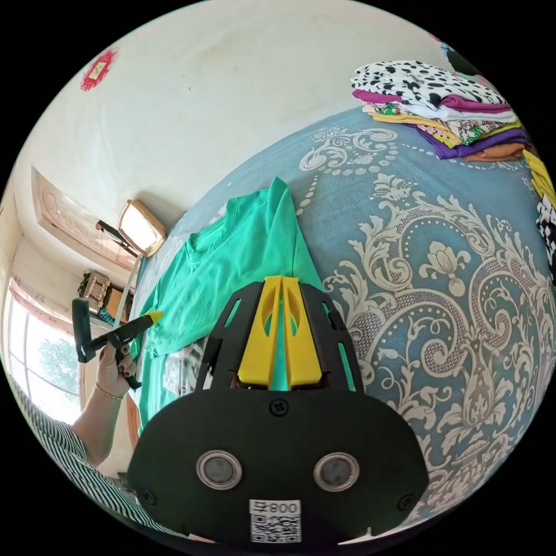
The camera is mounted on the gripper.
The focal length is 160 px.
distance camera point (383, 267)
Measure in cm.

18.3 centimeters

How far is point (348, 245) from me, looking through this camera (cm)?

22.4 centimeters

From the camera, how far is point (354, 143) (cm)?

32.0 centimeters

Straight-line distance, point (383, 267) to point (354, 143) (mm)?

393 millimeters

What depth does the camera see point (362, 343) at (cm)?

16.5 centimeters

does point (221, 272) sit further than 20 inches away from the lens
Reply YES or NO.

NO

